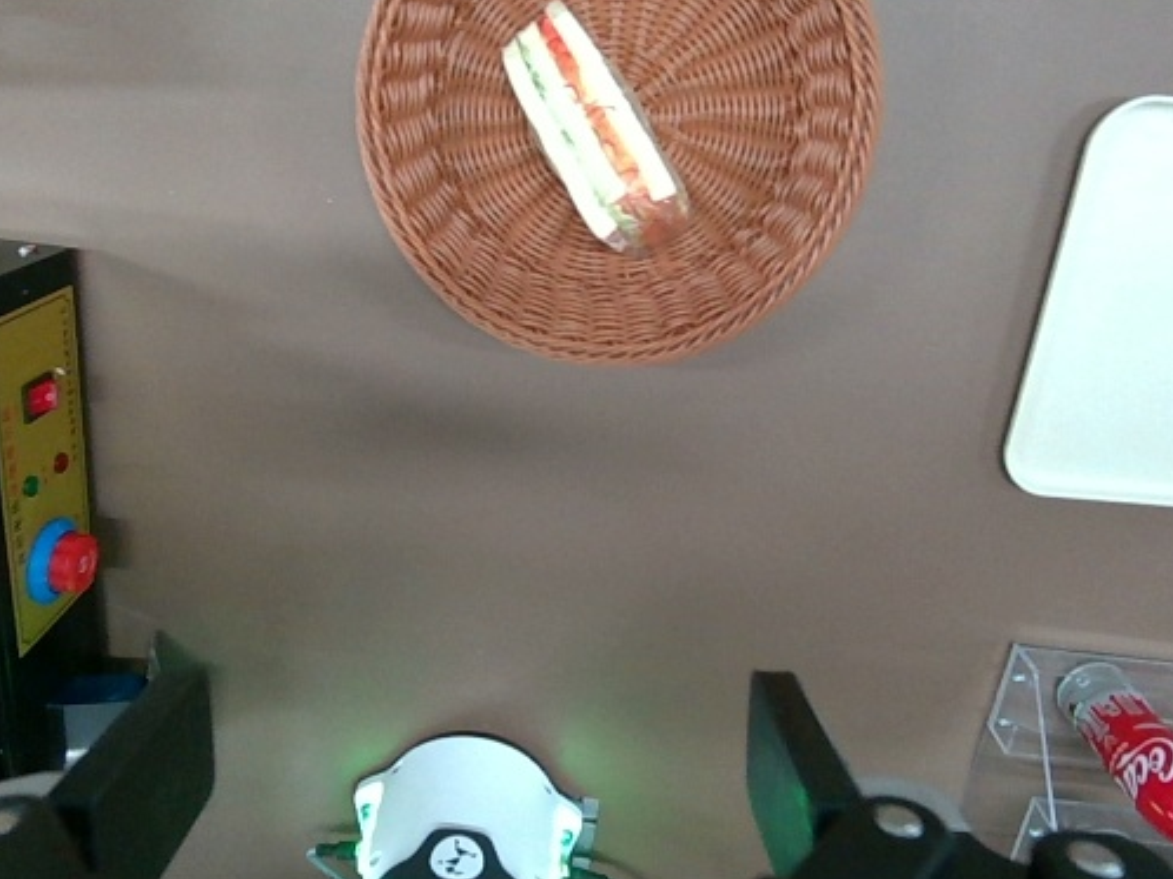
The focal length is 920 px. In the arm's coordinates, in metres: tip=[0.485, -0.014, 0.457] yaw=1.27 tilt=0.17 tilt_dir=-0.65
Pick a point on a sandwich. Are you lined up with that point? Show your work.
Sandwich: at (597, 126)
Where the gripper would land: (572, 249)
Error right in the image ~ 0.016 m
Error up in the image ~ 0.080 m
Image right, in the arm's axes = (cos(yaw), sin(yaw)) = (cos(1.27), sin(1.27)) = (0.296, 0.955)
Image up, in the arm's axes = (-sin(yaw), cos(yaw)) = (-0.955, 0.296)
Move = error right * image right + error up * image up = 0.016 * (0.296, 0.955) + 0.080 * (-0.955, 0.296) = (-0.072, 0.039) m
New position = tip + move = (0.485, -0.014) + (-0.072, 0.039) = (0.413, 0.025) m
Distance to move = sqrt((-0.072)**2 + 0.039**2) = 0.082 m
Lined up (within 0.02 m)? 0.082 >= 0.02, so no
